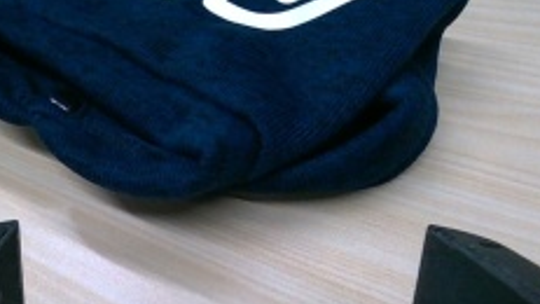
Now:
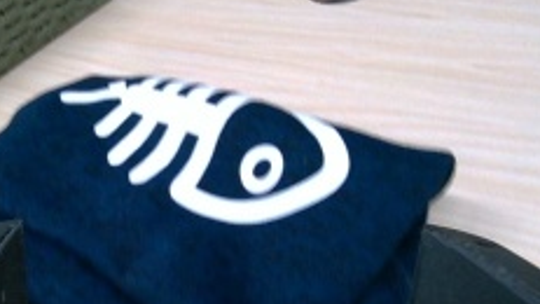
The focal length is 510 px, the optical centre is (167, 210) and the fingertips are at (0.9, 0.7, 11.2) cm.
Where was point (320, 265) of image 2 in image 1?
[356, 49]
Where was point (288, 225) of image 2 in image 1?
[322, 24]
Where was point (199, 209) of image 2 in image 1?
[233, 18]
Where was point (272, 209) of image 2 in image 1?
[305, 14]
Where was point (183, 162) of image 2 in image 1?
out of view
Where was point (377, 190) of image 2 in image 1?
out of view
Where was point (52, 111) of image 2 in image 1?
out of view
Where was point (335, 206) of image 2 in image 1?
[368, 4]
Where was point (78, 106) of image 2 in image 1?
out of view
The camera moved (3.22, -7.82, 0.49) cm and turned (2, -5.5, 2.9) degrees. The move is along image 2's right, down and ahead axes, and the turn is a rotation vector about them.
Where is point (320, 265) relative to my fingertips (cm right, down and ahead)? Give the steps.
Match in image 1: (356, 49)
Lens distortion: small
Corrected for the turn = (356, 49) rotated by (-2, 5.5, -2.9) degrees = (403, 51)
Disparity in y = 51 - 265 = -214 px
Pixels from centre = 51 - 210 = -159 px
Depth = (focal length * move down - pixels from centre * move ahead) / disparity = (510 * (-7.82) - (-159) * 0.49) / (-214) = (-3988.2 - (-77.91)) / (-214) = -3910.29 / (-214) = 18.3 cm
Right of the camera = (x - centre x) * depth / focal length = (320 - 167) * 18.3 / 510 = 5.5 cm
Down from the camera = (y - centre y) * depth / focal length = (265 - 210) * 18.3 / 510 = 2.0 cm
Offset = (right, down, depth) - fingertips = (5.5, 2.0, 18.3) - (0.9, 0.7, 11.2) = (4.6, 1.3, 7.1) cm
Between the fingers? no
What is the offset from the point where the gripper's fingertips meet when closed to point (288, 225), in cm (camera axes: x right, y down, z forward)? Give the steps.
Match in image 1: (322, 24)
Lens distortion: small
Corrected for the turn = (322, 24) rotated by (-2, 5.5, -2.9) degrees = (365, 29)
Disparity in y = 29 - 225 = -196 px
Pixels from centre = 29 - 210 = -181 px
Depth = (focal length * move down - pixels from centre * move ahead) / disparity = (510 * (-7.82) - (-181) * 0.49) / (-196) = (-3988.2 - (-88.69)) / (-196) = -3899.51 / (-196) = 19.9 cm
Right of the camera = (x - centre x) * depth / focal length = (288 - 167) * 19.9 / 510 = 4.7 cm
Down from the camera = (y - centre y) * depth / focal length = (225 - 210) * 19.9 / 510 = 0.6 cm
Offset = (right, down, depth) - fingertips = (4.7, 0.6, 19.9) - (0.9, 0.7, 11.2) = (3.8, -0.1, 8.7) cm
Between the fingers? no
